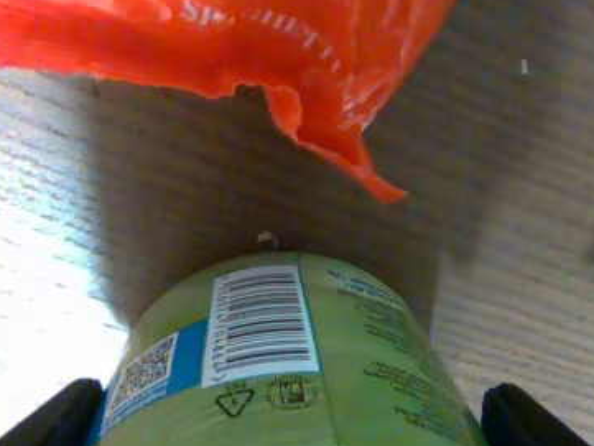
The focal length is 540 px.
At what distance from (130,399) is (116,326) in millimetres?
42

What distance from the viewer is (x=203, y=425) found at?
0.211 feet

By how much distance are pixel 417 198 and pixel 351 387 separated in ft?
0.171

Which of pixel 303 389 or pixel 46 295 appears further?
pixel 46 295

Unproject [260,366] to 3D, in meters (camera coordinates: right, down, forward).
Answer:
(-0.005, 0.019, 0.072)

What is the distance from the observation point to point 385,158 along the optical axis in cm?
10.6

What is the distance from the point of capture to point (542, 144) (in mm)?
108

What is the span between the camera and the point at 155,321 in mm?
93

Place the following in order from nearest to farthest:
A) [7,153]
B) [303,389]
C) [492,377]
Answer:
1. [303,389]
2. [7,153]
3. [492,377]

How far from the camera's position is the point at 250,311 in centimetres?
8.4

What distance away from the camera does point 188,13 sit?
66 mm

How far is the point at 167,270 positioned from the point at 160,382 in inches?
1.58

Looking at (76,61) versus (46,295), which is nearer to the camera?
(76,61)

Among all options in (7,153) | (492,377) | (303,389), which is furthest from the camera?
(492,377)

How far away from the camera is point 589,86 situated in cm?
10.4

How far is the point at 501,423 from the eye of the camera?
0.084 m

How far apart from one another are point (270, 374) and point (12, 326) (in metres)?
0.071

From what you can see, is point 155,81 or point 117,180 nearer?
point 155,81

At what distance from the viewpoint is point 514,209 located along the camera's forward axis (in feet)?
0.369

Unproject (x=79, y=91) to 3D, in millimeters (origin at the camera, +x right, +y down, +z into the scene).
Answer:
(-40, -24, 98)

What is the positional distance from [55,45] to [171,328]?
0.045m

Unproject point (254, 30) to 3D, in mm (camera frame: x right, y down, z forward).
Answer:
(-5, -24, 67)

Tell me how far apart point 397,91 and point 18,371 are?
3.94 inches
